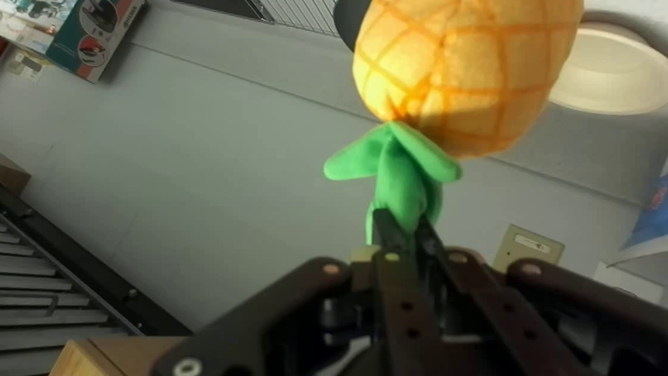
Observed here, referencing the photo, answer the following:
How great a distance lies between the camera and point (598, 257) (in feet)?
1.947

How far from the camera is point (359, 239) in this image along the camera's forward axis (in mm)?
722

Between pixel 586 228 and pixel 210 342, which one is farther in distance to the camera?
pixel 586 228

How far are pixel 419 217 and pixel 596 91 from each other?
0.496 m

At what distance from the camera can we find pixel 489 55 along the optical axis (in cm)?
14.5

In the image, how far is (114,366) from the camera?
386 millimetres

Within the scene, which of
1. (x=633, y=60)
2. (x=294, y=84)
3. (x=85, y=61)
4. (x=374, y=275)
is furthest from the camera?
(x=85, y=61)

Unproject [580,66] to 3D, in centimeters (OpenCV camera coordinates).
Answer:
(29.6, -14.6, 54.0)

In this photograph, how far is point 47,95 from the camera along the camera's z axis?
3.766 feet

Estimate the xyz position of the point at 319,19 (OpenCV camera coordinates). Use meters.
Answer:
(-0.025, -0.282, 0.730)

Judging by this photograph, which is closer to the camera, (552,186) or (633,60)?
(633,60)

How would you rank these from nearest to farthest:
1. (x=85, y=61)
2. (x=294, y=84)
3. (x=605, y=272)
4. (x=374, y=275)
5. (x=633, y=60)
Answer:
(x=374, y=275)
(x=633, y=60)
(x=605, y=272)
(x=294, y=84)
(x=85, y=61)

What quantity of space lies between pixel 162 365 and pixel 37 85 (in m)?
1.381

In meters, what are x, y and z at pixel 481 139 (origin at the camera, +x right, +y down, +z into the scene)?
(0.052, -0.017, 0.157)

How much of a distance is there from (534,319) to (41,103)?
1.365 meters

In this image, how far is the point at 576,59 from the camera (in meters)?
0.535

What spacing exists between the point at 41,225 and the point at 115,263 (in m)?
0.171

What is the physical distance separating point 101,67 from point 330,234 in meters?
0.710

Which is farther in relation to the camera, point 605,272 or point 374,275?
point 605,272

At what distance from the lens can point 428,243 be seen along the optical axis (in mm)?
142

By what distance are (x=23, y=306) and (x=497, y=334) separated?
73.0 centimetres

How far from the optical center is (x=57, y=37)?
0.916 m

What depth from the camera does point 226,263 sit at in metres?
0.805
